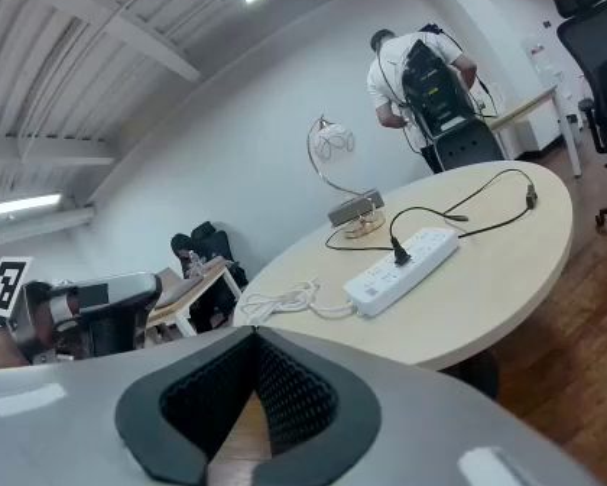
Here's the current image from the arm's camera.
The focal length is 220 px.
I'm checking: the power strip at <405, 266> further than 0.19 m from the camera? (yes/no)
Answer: Yes
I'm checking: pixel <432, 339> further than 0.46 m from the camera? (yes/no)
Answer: No
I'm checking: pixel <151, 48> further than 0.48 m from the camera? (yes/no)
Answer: Yes
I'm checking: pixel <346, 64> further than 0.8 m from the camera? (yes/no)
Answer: Yes
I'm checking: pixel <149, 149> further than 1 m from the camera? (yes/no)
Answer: Yes
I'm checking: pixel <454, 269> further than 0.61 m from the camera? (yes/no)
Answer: No
